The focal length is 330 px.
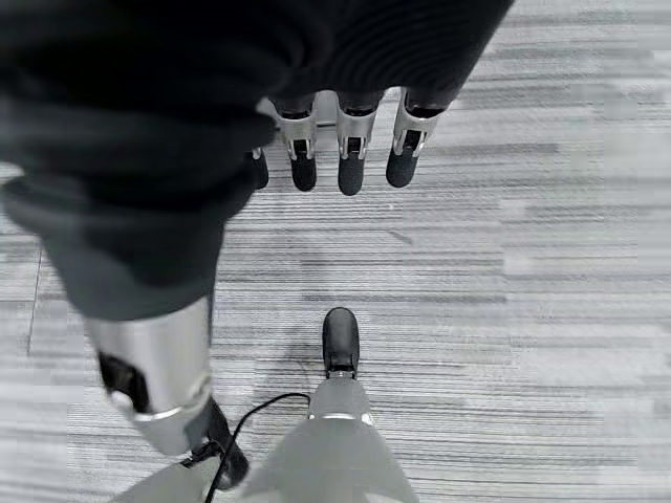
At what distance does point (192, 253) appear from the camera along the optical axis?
0.229 feet

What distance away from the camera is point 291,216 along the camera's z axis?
64.2 cm

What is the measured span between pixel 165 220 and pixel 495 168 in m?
0.69

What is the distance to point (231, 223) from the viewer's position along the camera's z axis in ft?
2.12

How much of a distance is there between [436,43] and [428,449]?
2.177 feet

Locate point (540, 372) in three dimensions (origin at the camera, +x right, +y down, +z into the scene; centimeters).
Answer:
(39.2, 18.8, 58.9)

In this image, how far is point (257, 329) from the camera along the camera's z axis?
0.63m

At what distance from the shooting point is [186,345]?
0.09 metres

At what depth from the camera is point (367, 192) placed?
2.091 feet

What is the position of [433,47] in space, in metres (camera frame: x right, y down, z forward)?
(0.024, -0.046, 0.070)

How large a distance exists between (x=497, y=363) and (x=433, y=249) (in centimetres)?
23.2

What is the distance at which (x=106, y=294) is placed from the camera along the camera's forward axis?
68 millimetres

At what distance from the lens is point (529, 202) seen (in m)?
0.62

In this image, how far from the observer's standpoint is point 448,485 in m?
0.59

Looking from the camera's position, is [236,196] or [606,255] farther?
[606,255]

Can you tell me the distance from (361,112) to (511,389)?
2.040 feet

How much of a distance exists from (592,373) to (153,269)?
0.75 meters

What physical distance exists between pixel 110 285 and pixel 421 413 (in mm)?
632

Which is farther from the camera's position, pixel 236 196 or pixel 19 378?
pixel 19 378

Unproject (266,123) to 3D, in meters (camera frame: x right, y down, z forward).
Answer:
(-0.010, -0.028, 0.064)

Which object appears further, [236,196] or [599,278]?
[599,278]
